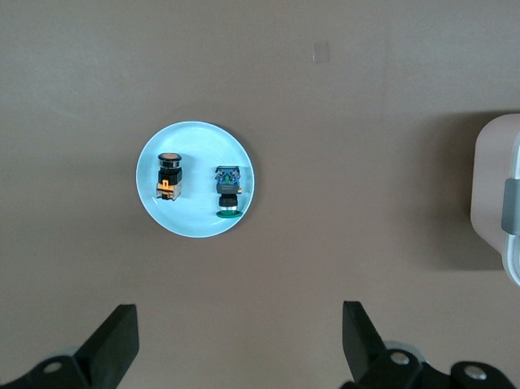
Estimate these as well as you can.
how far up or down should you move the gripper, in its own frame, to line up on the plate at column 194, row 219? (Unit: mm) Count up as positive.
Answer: -40
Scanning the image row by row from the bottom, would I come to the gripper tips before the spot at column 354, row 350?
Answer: no
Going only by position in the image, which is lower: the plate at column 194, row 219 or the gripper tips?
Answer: the gripper tips
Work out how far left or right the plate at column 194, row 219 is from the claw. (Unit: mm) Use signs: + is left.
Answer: +104
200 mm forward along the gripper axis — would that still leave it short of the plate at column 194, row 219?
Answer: yes
